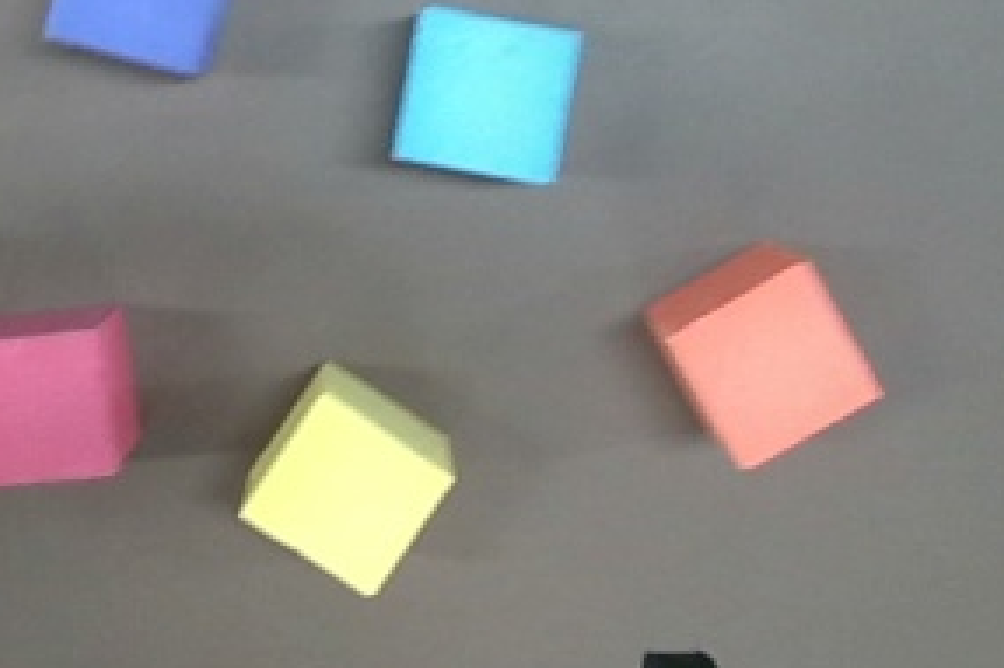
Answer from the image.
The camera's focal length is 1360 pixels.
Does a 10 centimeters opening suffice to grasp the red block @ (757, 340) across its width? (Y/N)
Y.
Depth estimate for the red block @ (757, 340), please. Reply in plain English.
It's roughly 53.0 centimeters from the lens.
